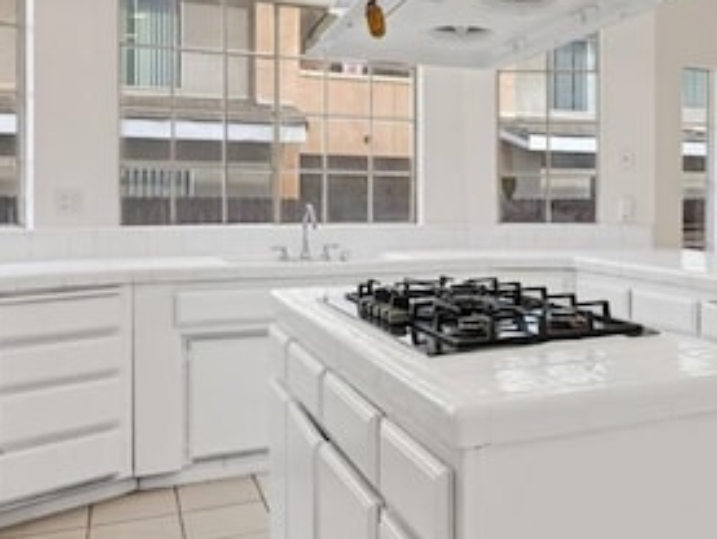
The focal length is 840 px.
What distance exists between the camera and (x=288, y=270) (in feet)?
11.7

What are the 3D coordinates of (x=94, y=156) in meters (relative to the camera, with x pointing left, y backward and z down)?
(1.17, -4.09, -0.53)

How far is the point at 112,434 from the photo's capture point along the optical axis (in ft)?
11.4

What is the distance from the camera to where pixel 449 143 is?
453 centimetres

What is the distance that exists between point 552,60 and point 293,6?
4.69 ft

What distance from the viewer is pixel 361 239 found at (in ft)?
14.4

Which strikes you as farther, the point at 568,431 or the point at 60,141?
the point at 60,141

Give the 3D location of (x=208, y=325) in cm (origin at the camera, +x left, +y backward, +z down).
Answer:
(57, -356, 21)

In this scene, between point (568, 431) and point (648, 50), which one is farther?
point (648, 50)

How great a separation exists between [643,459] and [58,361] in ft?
8.38

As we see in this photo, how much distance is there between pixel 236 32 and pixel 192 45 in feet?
0.75

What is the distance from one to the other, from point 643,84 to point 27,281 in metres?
3.17

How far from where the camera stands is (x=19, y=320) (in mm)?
3244

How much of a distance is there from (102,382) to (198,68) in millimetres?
1662

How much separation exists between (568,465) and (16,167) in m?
3.40

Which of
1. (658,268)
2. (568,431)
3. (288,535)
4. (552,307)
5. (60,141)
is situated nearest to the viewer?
(568,431)

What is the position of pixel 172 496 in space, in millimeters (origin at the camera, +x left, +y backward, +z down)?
(693, -3570, 866)

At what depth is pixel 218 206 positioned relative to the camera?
437 cm

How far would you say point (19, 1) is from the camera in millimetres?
3973

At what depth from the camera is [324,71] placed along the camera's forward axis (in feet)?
14.7

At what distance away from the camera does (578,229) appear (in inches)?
175

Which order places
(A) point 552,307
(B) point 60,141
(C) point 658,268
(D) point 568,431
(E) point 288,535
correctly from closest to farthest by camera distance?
(D) point 568,431, (A) point 552,307, (E) point 288,535, (C) point 658,268, (B) point 60,141

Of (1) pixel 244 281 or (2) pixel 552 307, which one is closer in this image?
(2) pixel 552 307
